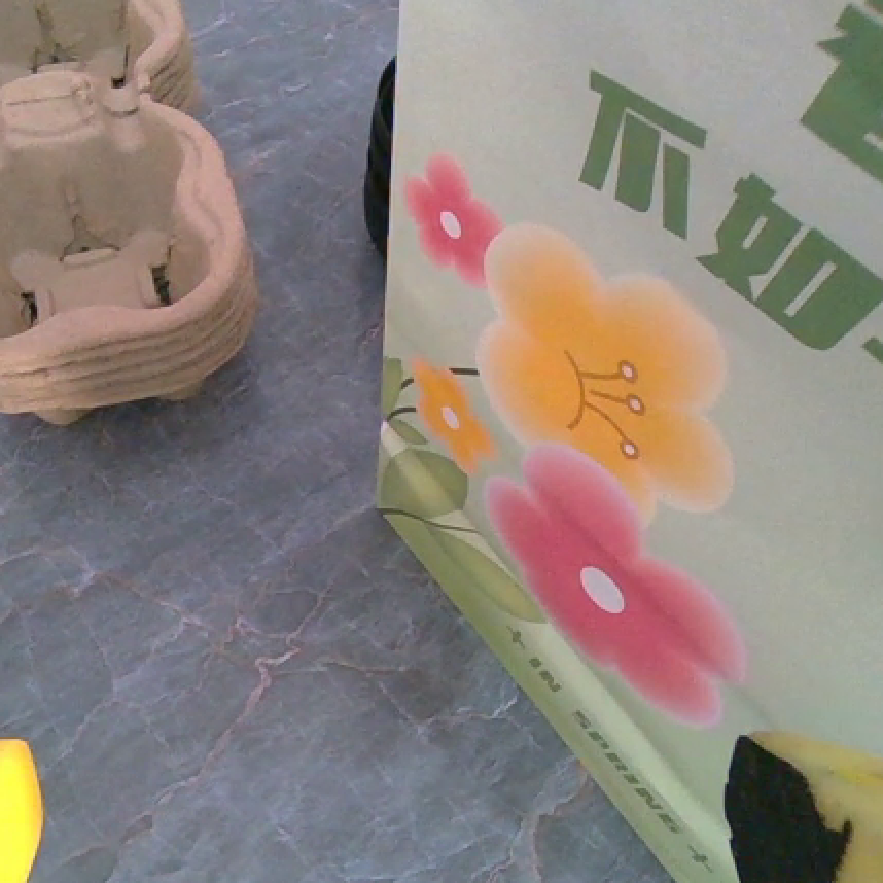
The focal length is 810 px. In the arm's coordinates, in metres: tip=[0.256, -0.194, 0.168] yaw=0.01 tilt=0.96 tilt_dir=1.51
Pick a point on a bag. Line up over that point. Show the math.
Bag: pixel (595, 157)
Going straight down, the gripper lands at: (331, 868)
Gap right in the picture: about 0.031 m
Gap up in the picture: about 0.082 m
Picture right, in the arm's axes = (cos(yaw), sin(yaw)) = (cos(0.01), sin(0.01)) = (1.000, 0.010)
Picture up, in the arm's axes = (-sin(yaw), cos(yaw)) = (-0.010, 1.000)
Move = gap right * picture right + gap up * picture up = 0.031 * (1.000, 0.010) + 0.082 * (-0.010, 1.000) = (0.030, 0.082) m
Goal = tip + move = (0.256, -0.194) + (0.030, 0.082) = (0.286, -0.112) m
Distance to move = sqrt(0.030^2 + 0.082^2) = 0.087 m
Lined up already (within 0.02 m)? 0.087 >= 0.02, so no
